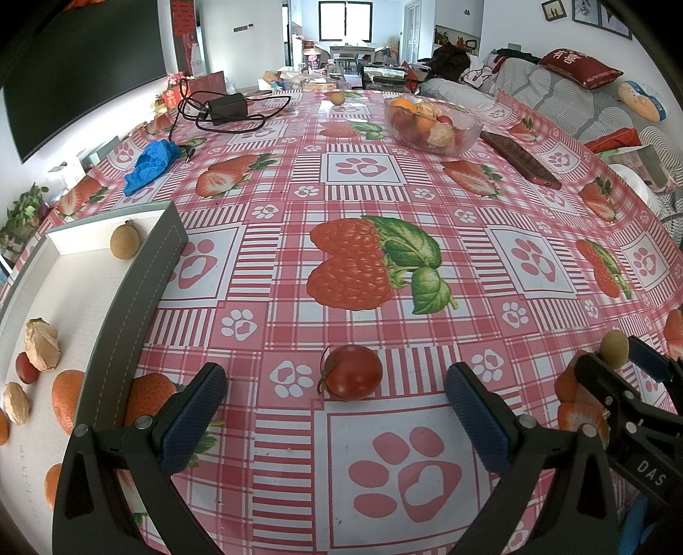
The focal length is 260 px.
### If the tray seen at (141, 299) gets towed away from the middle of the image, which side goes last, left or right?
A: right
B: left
A: right

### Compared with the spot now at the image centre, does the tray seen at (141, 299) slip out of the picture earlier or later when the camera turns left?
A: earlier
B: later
B: later

